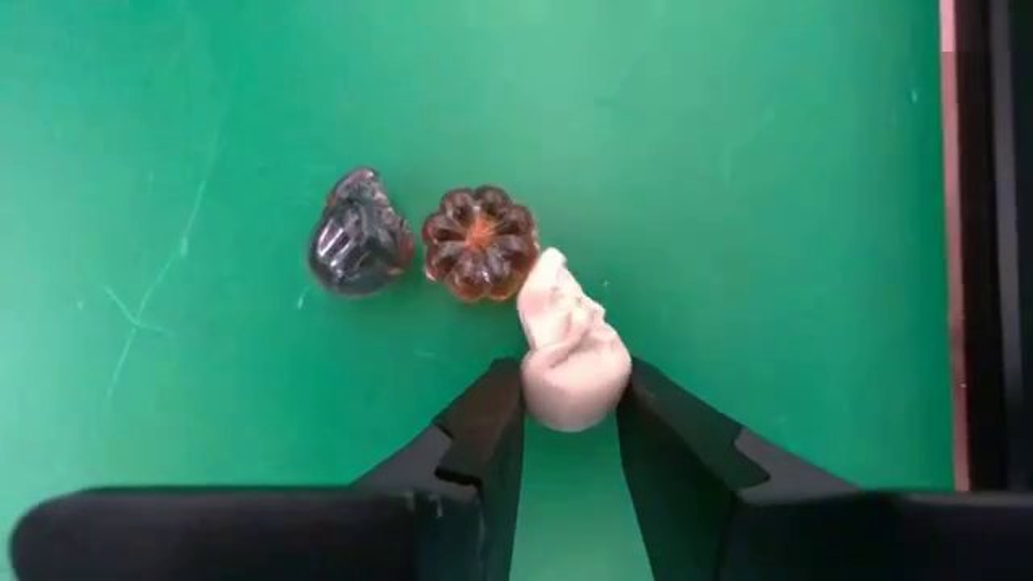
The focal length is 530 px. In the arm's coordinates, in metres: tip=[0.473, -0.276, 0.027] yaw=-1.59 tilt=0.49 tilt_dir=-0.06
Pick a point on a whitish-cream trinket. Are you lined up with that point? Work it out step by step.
Whitish-cream trinket: at (568, 347)
Spot straight below the gripper: (573, 381)
Gap right in the picture ≈ -0.003 m
Gap up in the picture ≈ 0.006 m
Picture right, in the arm's axes = (cos(yaw), sin(yaw)) = (cos(-1.59), sin(-1.59)) = (-0.019, -1.000)
Picture up, in the arm's axes = (-sin(yaw), cos(yaw)) = (1.000, -0.019)
Move = gap right × picture right + gap up × picture up = -0.003 × (-0.019, -1.000) + 0.006 × (1.000, -0.019) = (0.006, 0.003) m
Target = tip + move = (0.473, -0.276) + (0.006, 0.003) = (0.479, -0.273) m
Distance to move = √(0.006² + 0.003²) = 0.007 m
Lined up (within 0.02 m)? 0.007 < 0.02, so yes
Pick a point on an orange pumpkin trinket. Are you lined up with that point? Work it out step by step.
Orange pumpkin trinket: at (478, 244)
Spot straight below the gripper: (573, 381)
Gap right in the picture ≈ -0.020 m
Gap up in the picture ≈ 0.027 m
Picture right, in the arm's axes = (cos(yaw), sin(yaw)) = (cos(-1.59), sin(-1.59)) = (-0.019, -1.000)
Picture up, in the arm's axes = (-sin(yaw), cos(yaw)) = (1.000, -0.019)
Move = gap right × picture right + gap up × picture up = -0.020 × (-0.019, -1.000) + 0.027 × (1.000, -0.019) = (0.027, 0.019) m
Target = tip + move = (0.473, -0.276) + (0.027, 0.019) = (0.500, -0.257) m
Distance to move = √(0.027² + 0.019²) = 0.033 m
Lined up (within 0.02 m)? 0.033 ≥ 0.02, so no
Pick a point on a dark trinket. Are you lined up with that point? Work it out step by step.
Dark trinket: at (362, 236)
Spot straight below the gripper: (573, 381)
Gap right in the picture ≈ -0.042 m
Gap up in the picture ≈ 0.027 m
Picture right, in the arm's axes = (cos(yaw), sin(yaw)) = (cos(-1.59), sin(-1.59)) = (-0.019, -1.000)
Picture up, in the arm's axes = (-sin(yaw), cos(yaw)) = (1.000, -0.019)
Move = gap right × picture right + gap up × picture up = -0.042 × (-0.019, -1.000) + 0.027 × (1.000, -0.019) = (0.028, 0.041) m
Target = tip + move = (0.473, -0.276) + (0.028, 0.041) = (0.501, -0.235) m
Distance to move = √(0.028² + 0.041²) = 0.050 m
Lined up (within 0.02 m)? 0.050 ≥ 0.02, so no
